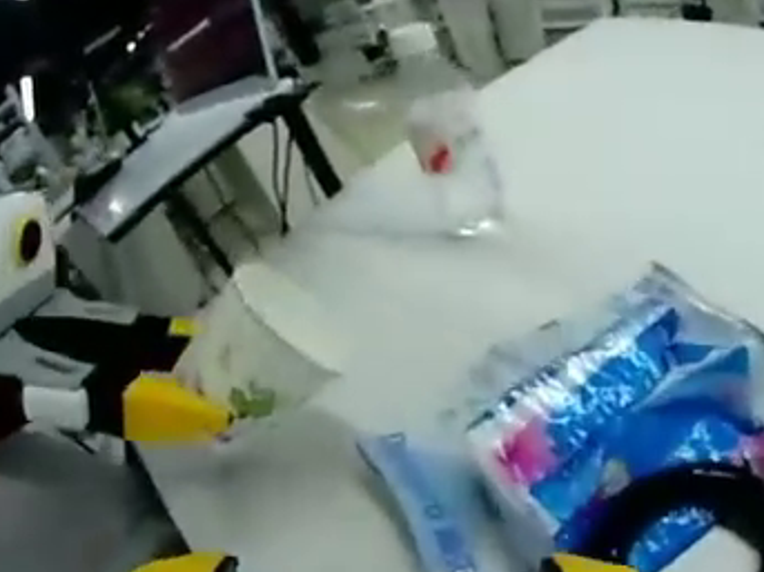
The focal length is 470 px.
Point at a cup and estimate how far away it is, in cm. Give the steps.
Location: (268, 350)
Edges: (208, 312), (321, 388)
Apparent size = √((321 - 208)² + (388 - 312)²) = 136 px
Actual size ≈ 6.2 cm
Distance = focal length · actual size / apparent size = 470 · 6.2 / 136 = 21.4 cm
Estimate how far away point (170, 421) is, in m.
0.195
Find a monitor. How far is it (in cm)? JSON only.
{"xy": [203, 5], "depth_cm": 46.1}
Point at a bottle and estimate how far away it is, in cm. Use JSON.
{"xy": [439, 121], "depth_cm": 31.1}
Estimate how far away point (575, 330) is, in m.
0.262
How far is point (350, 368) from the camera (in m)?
0.331
